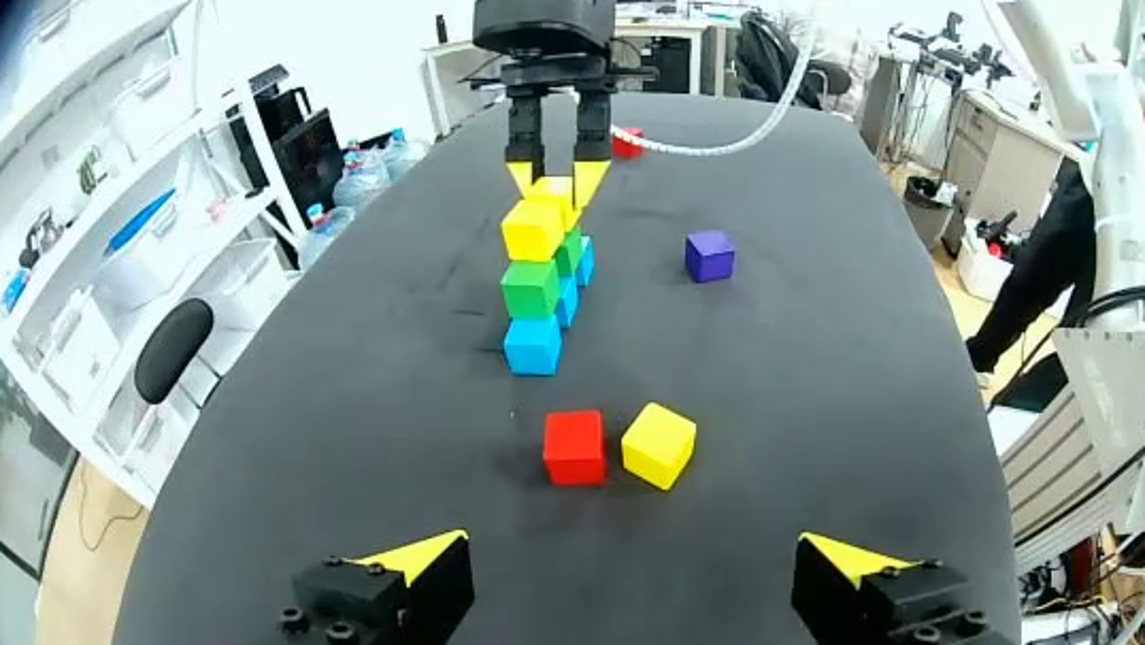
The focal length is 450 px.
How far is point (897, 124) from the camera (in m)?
2.03
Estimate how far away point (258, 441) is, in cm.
27.3
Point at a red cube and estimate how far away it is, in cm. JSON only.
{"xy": [575, 452], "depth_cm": 23.5}
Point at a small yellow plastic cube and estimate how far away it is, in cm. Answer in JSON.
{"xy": [552, 190], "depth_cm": 29.5}
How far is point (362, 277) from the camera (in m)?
0.40
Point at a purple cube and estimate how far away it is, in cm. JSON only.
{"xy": [707, 247], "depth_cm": 34.4}
